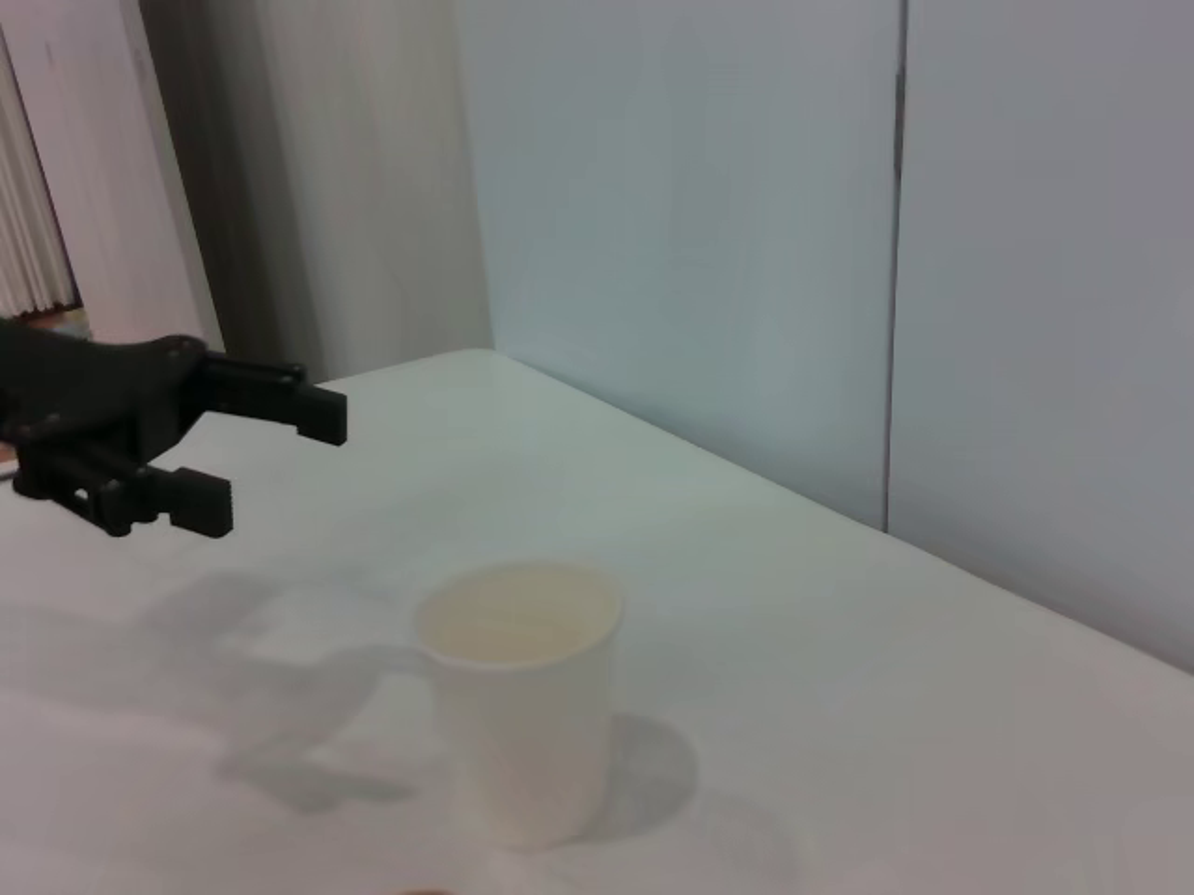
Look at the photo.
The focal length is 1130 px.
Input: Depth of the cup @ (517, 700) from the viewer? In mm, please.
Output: Roughly 368 millimeters from the viewpoint.
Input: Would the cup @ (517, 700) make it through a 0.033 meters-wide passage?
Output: No.
